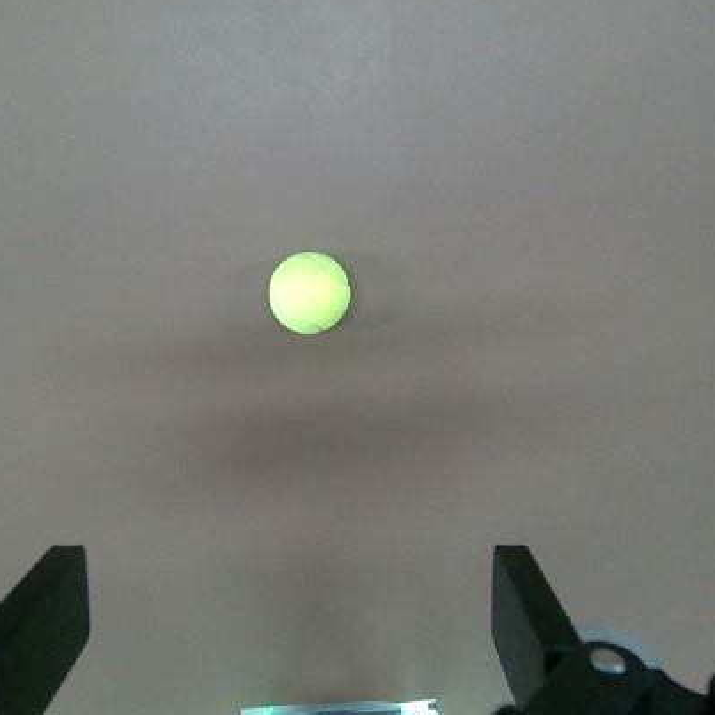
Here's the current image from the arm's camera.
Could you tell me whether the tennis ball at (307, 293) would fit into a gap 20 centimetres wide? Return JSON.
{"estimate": true}
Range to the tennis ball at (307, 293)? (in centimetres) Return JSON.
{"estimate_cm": 53.8}
